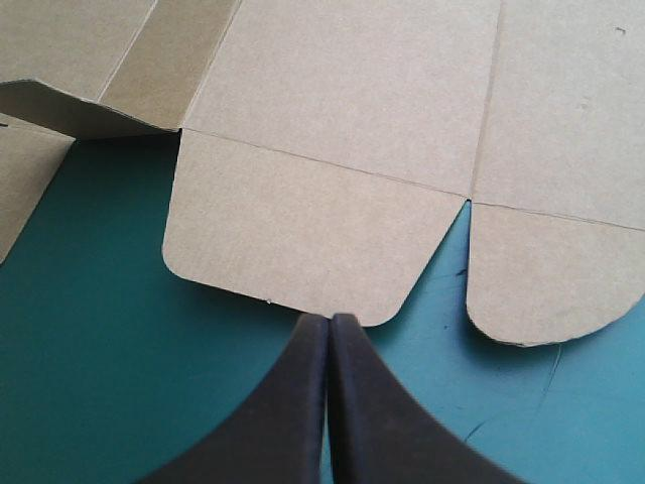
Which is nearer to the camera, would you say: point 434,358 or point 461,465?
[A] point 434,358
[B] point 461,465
B
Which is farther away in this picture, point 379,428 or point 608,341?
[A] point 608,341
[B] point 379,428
A
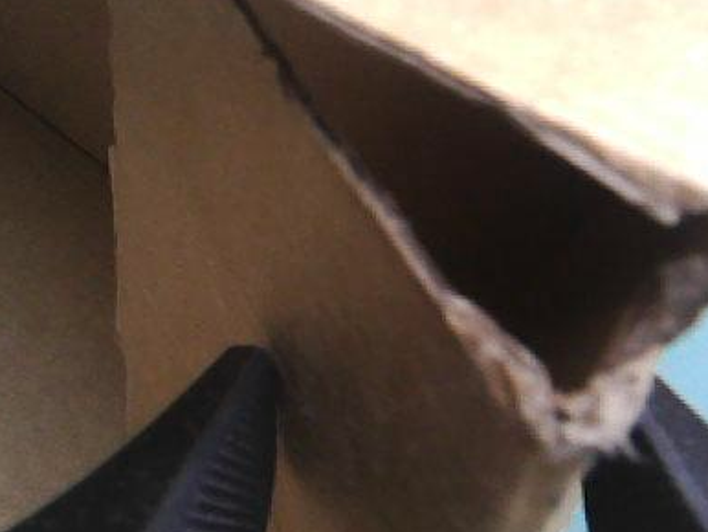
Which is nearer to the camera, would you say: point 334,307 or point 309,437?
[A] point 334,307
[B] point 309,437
A
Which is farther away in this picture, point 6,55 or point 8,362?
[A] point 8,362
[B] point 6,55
B
